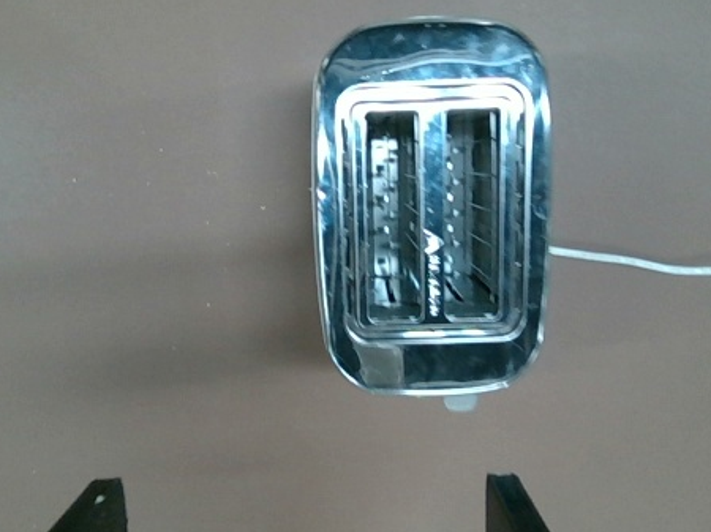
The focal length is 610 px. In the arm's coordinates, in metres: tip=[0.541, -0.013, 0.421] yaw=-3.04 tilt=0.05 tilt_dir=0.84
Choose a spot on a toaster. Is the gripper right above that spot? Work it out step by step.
Toaster: pixel (433, 223)
Spot straight below the gripper: (342, 295)
Offset right in the picture ≈ 0.060 m
Offset up in the picture ≈ 0.048 m
Picture right, in the arm's axes = (cos(yaw), sin(yaw)) = (cos(-3.04), sin(-3.04)) = (-0.995, -0.101)
Picture up, in the arm's axes = (-sin(yaw), cos(yaw)) = (0.101, -0.995)
Move = offset right · picture right + offset up · picture up = 0.060 · (-0.995, -0.101) + 0.048 · (0.101, -0.995) = (-0.055, -0.054) m
Goal = tip + move = (0.541, -0.013) + (-0.055, -0.054) = (0.486, -0.067) m
Length of the move = √((-0.055)² + (-0.054)²) = 0.077 m
Lined up (within 0.02 m)? 0.077 ≥ 0.02, so no
